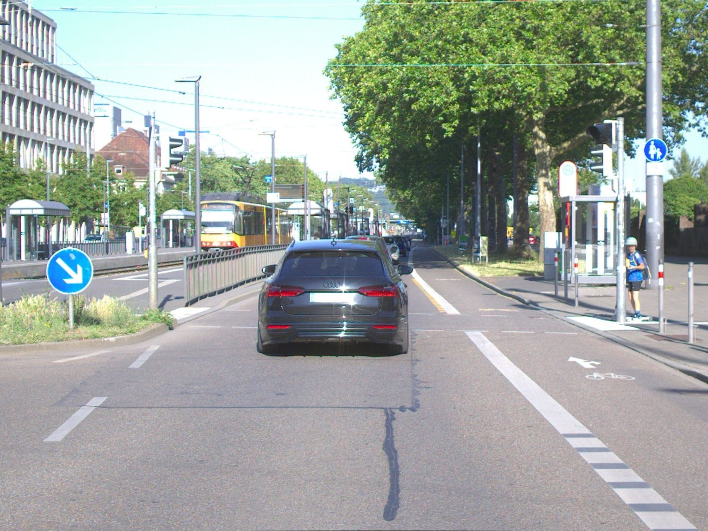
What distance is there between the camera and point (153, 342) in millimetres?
20202

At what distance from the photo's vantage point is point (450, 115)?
217ft

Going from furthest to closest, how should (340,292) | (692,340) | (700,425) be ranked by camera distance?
(692,340)
(340,292)
(700,425)

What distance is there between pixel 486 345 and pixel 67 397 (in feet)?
25.9

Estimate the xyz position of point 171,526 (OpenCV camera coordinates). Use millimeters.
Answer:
(-977, 1391, 8152)

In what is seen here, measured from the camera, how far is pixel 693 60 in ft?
198

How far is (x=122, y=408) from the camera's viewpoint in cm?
1338

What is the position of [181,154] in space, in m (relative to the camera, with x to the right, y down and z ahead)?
(-2.96, -1.90, 26.11)

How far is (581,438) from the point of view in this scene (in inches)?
460

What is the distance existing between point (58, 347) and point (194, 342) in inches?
88.3

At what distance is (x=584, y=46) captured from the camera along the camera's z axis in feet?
179

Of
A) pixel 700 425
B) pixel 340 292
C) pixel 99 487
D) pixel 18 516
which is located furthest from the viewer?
pixel 340 292

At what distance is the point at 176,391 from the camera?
14.7m

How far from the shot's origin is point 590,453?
1090cm

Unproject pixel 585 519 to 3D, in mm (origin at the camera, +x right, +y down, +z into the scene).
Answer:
(1277, 1396, 8372)

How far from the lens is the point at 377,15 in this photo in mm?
65824

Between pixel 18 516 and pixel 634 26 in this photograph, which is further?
pixel 634 26

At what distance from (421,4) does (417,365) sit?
40155 millimetres

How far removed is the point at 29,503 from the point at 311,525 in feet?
5.62

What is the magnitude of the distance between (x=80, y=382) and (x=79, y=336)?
394 cm

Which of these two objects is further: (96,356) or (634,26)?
(634,26)

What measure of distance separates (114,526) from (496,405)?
6.46 metres
